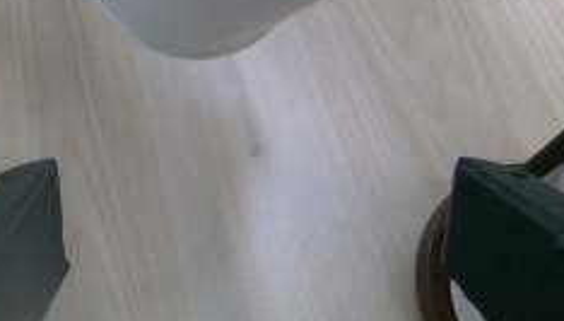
Input: please estimate depth for the surface at x=285, y=126
Roughly is fine. Spell it out.
Output: Nine inches
Input: please estimate depth for the surface at x=476, y=177
Roughly is fine. Spell it out.
Output: Four inches
Input: please estimate depth for the surface at x=321, y=155
Roughly is fine. Spell it out.
Output: Nine inches
Input: please estimate depth for the surface at x=220, y=143
Roughly is fine. Spell it out.
Output: Nine inches
Input: please estimate depth for the surface at x=278, y=51
Roughly is fine. Spell it out.
Output: Ten inches
Input: please estimate depth for the surface at x=420, y=281
Roughly is fine. Spell it out.
Output: Eight inches
